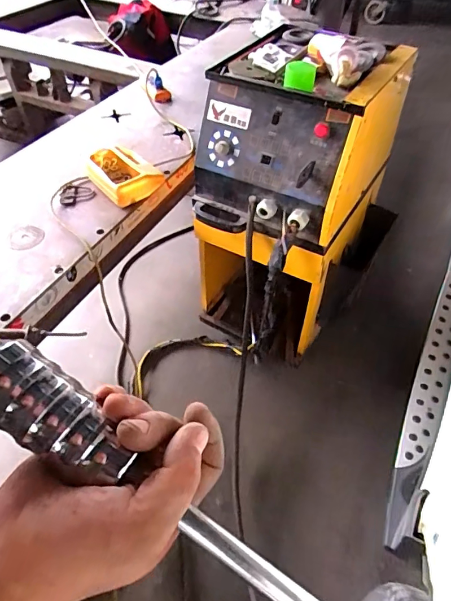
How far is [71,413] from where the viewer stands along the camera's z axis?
261mm

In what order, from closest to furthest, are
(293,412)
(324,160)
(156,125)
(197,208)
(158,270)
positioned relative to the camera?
(324,160), (197,208), (293,412), (156,125), (158,270)

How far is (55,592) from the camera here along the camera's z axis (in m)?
0.218

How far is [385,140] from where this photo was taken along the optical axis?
104.8cm

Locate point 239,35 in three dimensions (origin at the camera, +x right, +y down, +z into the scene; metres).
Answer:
(0.082, -1.498, 2.406)

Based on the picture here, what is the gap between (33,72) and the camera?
2375 mm

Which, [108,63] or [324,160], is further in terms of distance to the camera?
[108,63]

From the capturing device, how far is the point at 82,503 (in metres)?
0.225

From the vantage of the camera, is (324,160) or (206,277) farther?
(206,277)

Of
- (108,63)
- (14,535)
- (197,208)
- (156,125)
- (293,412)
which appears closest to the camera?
(14,535)

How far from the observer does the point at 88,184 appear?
1.276 meters

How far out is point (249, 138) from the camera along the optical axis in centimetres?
101.5

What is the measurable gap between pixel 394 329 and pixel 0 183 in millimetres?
1265

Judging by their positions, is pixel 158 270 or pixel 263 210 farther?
pixel 158 270

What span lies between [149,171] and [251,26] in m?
1.568

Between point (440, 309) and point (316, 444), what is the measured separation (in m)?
0.555

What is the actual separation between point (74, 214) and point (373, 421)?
3.426 ft

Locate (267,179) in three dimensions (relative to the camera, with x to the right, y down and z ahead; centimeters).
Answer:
(10.1, -28.6, 101.9)

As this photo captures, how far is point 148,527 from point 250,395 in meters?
1.234

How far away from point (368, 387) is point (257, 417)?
361mm

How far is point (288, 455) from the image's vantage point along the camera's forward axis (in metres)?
1.351

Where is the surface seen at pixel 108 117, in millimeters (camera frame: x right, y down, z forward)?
(-430, -679, 1605)

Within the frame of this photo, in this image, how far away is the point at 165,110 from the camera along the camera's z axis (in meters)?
1.734
